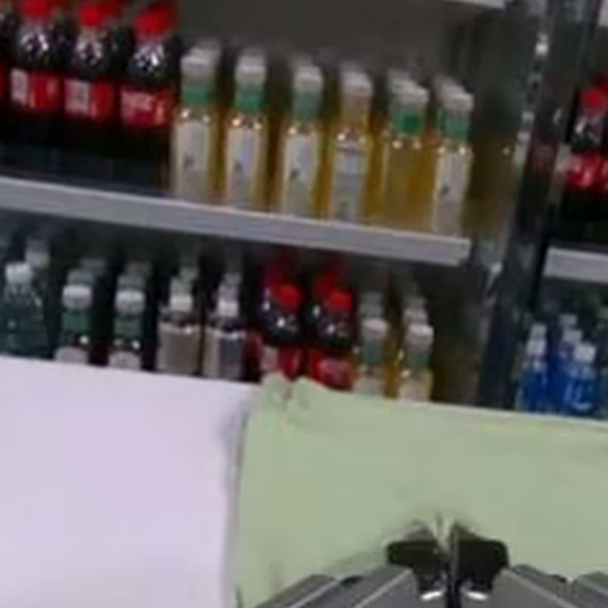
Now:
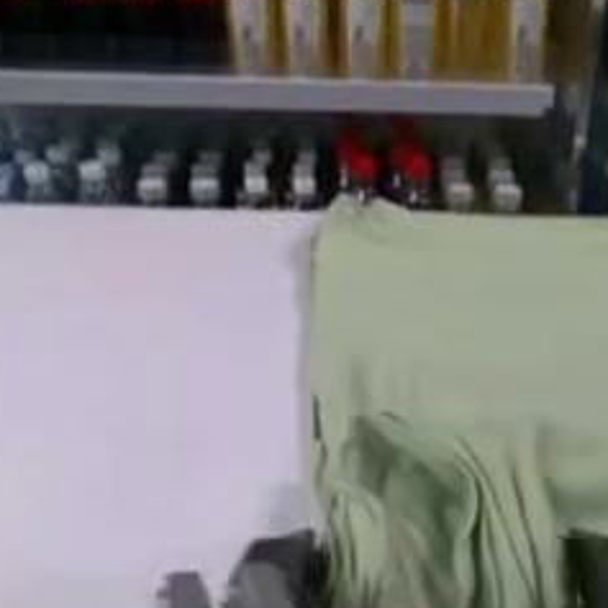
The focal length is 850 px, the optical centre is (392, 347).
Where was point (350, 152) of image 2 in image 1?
[275, 279]
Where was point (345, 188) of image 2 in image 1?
[268, 319]
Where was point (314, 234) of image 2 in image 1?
[243, 414]
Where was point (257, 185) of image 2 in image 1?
[182, 304]
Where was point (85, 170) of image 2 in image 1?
[12, 271]
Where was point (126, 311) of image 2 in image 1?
[62, 477]
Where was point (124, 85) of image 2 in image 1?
[61, 197]
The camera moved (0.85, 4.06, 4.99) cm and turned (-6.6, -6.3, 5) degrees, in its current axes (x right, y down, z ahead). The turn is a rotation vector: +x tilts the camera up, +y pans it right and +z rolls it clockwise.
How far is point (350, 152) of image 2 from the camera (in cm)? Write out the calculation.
In image 1: (275, 279)
Lens distortion: small
With the camera's turn undone = (275, 279) rotated by (6.6, 6.3, -5) degrees = (358, 187)
Parallax in y = 187 - 152 = 35 px
Pixels from centre = 187 - 347 = -160 px
Depth = (focal length * move down - pixels from centre * move ahead) / parallax = (850 * 4.06 - (-160) * 4.99) / 35 = (3451 - (-798.4)) / 35 = 4249.4 / 35 = 121.4 cm
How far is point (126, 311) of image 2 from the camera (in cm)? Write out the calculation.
In image 1: (62, 477)
Lens distortion: small
With the camera's turn undone = (62, 477) rotated by (6.6, 6.3, -5) degrees = (176, 398)
Parallax in y = 398 - 311 = 87 px
Pixels from centre = 398 - 347 = 51 px
Depth = (focal length * move down - pixels from centre * move ahead) / parallax = (850 * 4.06 - 51 * 4.99) / 87 = (3451 - 254.49) / 87 = 3196.51 / 87 = 36.7 cm
